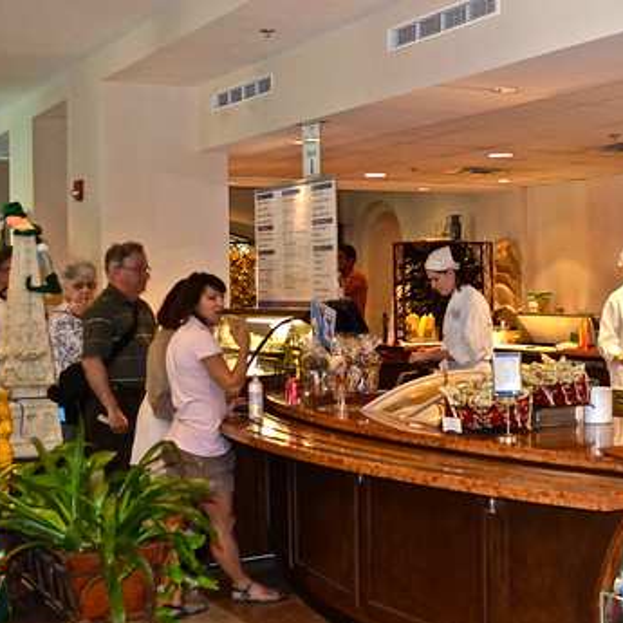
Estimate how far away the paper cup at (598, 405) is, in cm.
504.3
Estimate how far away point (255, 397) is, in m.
6.17
